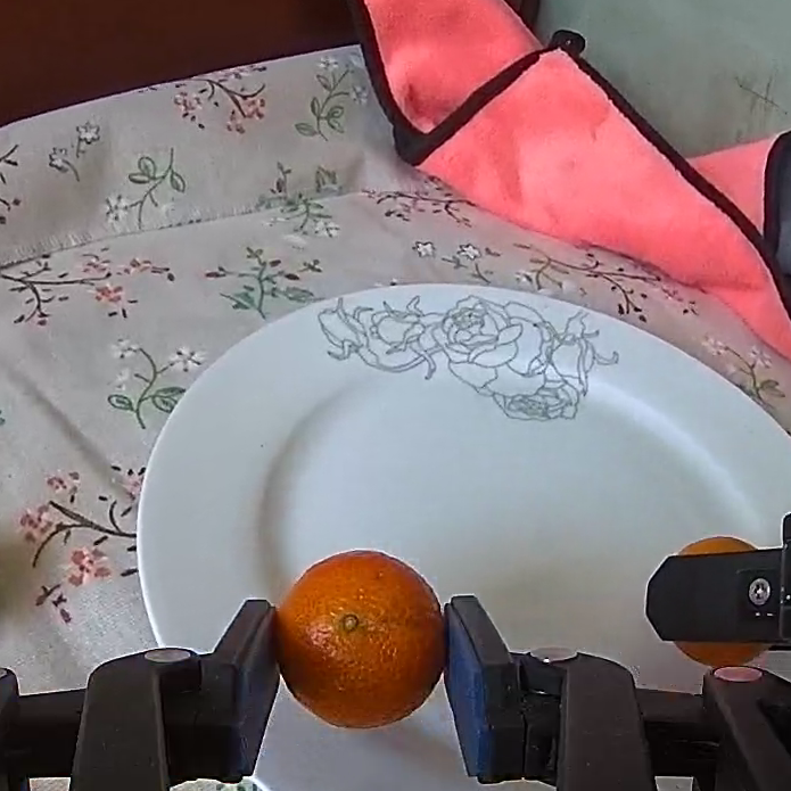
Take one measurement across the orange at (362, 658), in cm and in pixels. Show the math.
True size ≈ 3.0 cm
Opposite edges: (349, 552), (371, 727)
Size in the image = √((371 - 349)² + (727 - 552)²) = 176 px
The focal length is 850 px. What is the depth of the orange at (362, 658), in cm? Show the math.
Depth = focal length · true size / size in the image = 850 · 3.0 / 176 = 14.5 cm
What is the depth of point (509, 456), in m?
0.256
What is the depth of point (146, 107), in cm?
31.9
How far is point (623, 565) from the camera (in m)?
0.230
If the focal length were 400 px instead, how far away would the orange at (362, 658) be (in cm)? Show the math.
Depth = focal length · true size / size in the image = 400 · 3.0 / 176 = 6.8 cm
